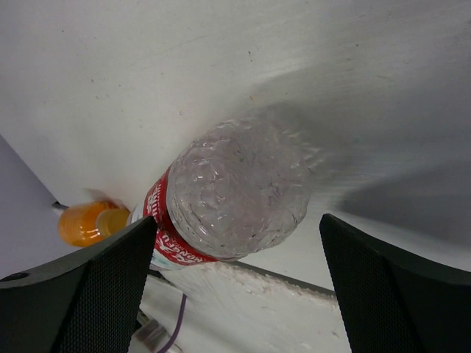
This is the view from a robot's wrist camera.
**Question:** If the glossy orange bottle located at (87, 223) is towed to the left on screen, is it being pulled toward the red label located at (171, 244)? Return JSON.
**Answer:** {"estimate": "no"}

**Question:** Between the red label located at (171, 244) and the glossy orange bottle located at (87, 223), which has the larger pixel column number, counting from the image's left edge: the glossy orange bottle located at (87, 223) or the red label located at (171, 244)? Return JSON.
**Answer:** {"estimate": "the red label"}

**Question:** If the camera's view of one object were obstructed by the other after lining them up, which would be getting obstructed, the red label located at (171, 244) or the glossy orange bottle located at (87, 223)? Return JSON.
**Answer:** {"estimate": "the glossy orange bottle"}

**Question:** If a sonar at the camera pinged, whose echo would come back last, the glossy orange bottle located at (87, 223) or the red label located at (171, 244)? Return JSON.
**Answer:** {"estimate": "the glossy orange bottle"}

